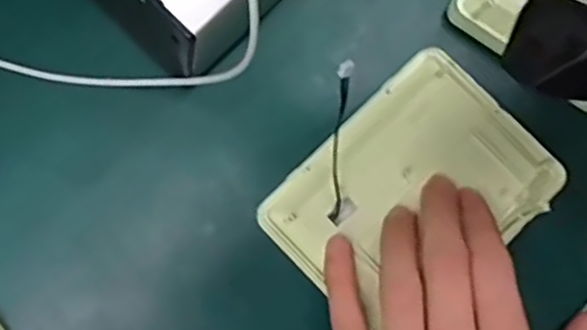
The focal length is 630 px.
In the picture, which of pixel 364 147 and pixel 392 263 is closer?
pixel 392 263

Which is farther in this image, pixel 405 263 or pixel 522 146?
pixel 522 146

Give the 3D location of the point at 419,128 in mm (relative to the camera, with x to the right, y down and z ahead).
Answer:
(63, -19, 346)

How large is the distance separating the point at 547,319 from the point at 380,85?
0.145 m

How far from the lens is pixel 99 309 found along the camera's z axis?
0.316m

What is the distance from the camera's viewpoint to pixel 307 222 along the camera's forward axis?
329mm

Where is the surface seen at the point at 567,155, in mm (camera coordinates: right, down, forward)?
(139, -5, 360)

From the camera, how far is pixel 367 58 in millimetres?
367

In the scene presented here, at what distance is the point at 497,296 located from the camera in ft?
0.998

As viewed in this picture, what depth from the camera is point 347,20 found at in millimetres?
367

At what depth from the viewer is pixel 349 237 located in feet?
1.081

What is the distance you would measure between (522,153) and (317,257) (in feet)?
0.392

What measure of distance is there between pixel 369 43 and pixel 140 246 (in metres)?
0.170

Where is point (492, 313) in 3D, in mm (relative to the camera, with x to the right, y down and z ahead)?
(86, 66, 302)

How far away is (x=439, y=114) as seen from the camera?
35.0cm

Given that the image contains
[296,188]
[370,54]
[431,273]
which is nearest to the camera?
[431,273]

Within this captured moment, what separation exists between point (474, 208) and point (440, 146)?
37mm

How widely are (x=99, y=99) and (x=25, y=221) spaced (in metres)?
0.076

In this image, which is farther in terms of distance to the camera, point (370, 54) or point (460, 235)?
point (370, 54)

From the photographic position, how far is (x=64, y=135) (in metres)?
0.324

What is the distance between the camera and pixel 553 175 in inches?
14.05

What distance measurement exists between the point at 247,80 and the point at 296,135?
0.134ft

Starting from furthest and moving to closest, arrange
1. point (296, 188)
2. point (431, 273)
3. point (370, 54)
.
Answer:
point (370, 54) → point (296, 188) → point (431, 273)
